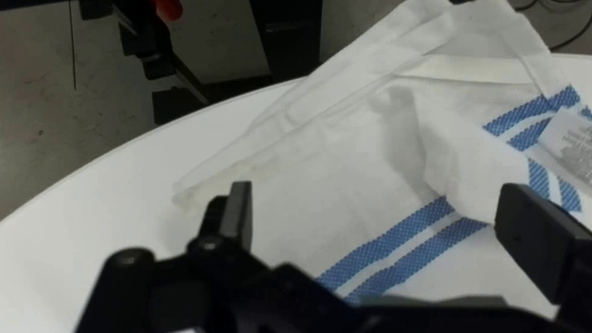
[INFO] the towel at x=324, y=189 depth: 24 centimetres.
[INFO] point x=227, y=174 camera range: 24 centimetres.
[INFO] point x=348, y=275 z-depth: 24 centimetres.
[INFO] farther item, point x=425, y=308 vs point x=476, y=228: Point x=476, y=228.
